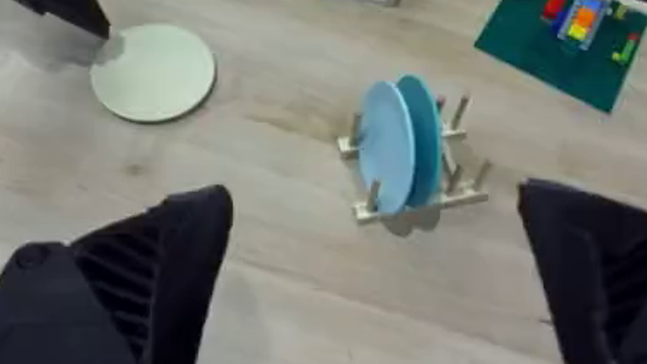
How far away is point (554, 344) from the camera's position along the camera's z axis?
1.742 ft

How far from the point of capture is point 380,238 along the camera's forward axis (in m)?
0.56

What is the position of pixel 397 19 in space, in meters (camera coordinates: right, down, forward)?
(0.081, -0.178, 0.680)

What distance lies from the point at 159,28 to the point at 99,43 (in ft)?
0.20

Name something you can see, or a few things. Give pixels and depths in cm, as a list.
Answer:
- dish rack (464, 199): 57.1 cm

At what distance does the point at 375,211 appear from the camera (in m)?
0.56

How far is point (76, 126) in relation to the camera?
1.963ft

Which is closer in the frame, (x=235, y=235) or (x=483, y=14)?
(x=235, y=235)

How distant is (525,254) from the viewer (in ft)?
1.85

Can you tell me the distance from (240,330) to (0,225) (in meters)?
0.22

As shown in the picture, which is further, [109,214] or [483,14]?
[483,14]

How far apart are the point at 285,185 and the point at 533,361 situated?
0.863 feet

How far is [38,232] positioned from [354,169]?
0.28 meters

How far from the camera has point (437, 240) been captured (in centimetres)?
56.7

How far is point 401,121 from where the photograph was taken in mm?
493

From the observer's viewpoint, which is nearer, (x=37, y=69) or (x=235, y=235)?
(x=235, y=235)

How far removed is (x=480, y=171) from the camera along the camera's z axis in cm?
57.7

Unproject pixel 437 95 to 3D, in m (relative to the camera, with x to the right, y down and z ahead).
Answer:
(0.117, -0.089, 0.638)
